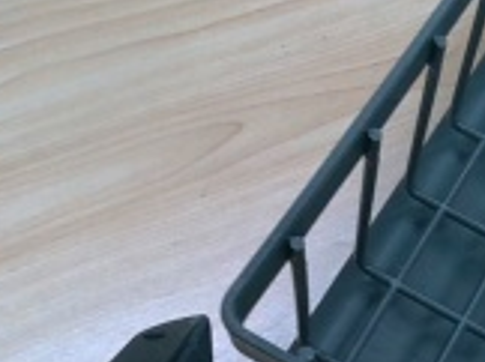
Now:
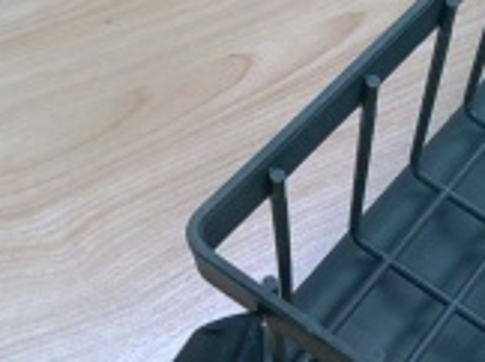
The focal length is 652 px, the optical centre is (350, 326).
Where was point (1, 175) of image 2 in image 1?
out of view
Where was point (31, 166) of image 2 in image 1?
out of view
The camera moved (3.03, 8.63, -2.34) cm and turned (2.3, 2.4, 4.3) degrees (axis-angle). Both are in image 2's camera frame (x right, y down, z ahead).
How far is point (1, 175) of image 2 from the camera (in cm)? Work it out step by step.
In image 1: out of view, so can't triangulate
Depth ≈ 22.3 cm
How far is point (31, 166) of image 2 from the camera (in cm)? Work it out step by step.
In image 1: out of view, so can't triangulate
Depth ≈ 22.5 cm
